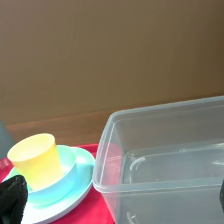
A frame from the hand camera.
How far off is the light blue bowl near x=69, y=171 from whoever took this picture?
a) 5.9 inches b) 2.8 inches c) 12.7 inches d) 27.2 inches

c) 12.7 inches

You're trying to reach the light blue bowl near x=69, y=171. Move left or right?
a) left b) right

a) left

